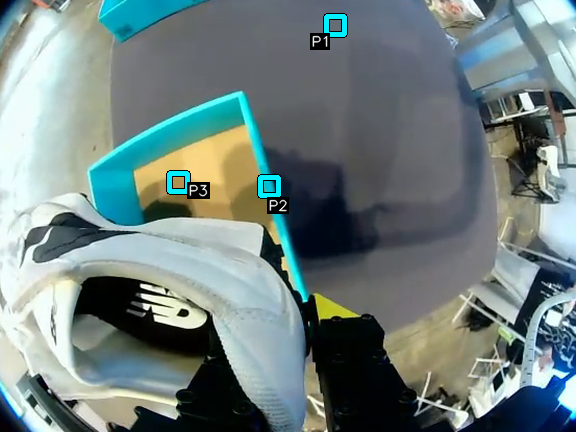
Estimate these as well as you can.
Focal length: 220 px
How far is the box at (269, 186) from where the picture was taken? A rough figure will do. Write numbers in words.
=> two hundred seventy-nine millimetres
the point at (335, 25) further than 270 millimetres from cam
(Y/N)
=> Y
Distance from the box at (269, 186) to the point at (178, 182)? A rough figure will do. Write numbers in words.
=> two hundred thirty-one millimetres
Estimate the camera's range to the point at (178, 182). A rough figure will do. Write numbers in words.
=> three hundred ninety-nine millimetres
